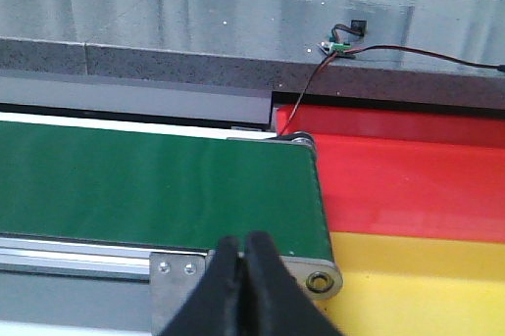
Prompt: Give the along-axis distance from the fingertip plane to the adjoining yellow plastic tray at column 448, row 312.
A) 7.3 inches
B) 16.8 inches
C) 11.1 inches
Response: A

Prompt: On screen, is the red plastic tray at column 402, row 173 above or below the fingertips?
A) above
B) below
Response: A

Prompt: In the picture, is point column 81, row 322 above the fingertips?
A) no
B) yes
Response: A

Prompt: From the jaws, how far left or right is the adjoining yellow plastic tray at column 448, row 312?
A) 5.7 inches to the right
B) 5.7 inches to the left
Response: A

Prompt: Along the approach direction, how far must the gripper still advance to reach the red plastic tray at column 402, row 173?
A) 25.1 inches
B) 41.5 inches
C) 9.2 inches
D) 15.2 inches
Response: D

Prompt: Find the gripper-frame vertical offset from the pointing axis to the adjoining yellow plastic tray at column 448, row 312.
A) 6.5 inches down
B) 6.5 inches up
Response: A

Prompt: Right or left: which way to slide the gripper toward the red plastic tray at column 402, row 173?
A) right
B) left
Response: A

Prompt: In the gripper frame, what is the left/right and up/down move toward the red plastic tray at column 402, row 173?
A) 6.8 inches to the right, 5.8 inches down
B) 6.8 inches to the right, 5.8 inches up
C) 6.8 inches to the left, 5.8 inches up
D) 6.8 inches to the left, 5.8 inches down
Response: A

